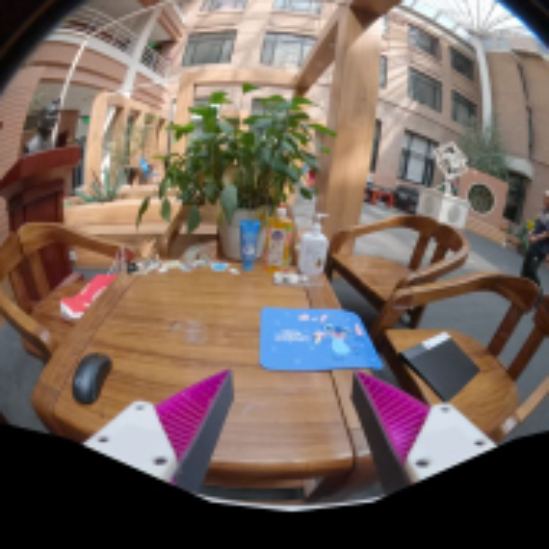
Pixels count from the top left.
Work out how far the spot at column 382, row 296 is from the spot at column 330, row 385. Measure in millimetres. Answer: 763mm
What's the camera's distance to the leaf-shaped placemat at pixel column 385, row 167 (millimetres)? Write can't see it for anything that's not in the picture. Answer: can't see it
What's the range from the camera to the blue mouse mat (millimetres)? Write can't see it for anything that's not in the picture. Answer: Estimated at 532mm.
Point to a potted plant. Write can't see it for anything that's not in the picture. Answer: column 244, row 163
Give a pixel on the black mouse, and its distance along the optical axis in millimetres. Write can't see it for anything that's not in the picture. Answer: column 91, row 377, 319mm
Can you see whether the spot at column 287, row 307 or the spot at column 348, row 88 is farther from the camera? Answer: My answer is the spot at column 348, row 88.
